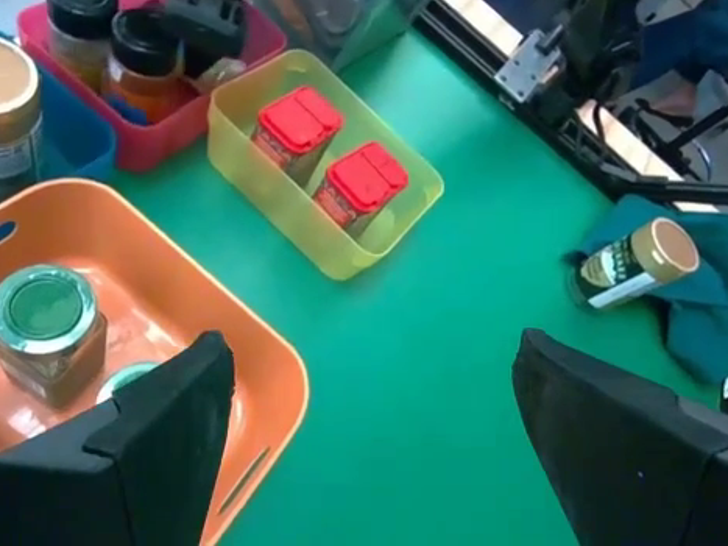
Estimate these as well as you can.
Question: Is the blue tray at (x=95, y=141) sitting left or right of the yellow tray at (x=292, y=236) in the photo?
[a] right
[b] left
Answer: [b]

Question: In the image, to move the yellow tray at (x=292, y=236) to the blue tray at (x=95, y=141), is the direction down or up?
[a] down
[b] up
Answer: [b]

